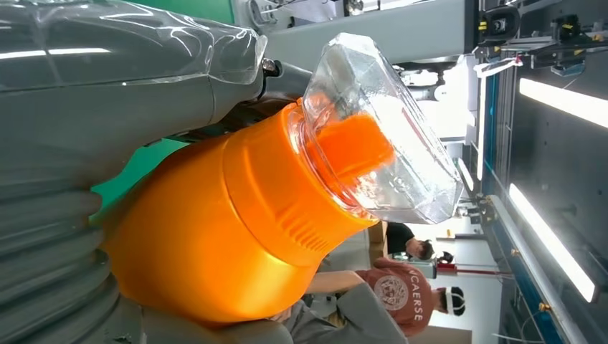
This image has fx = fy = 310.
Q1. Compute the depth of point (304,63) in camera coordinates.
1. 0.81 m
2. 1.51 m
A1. 2. 1.51 m

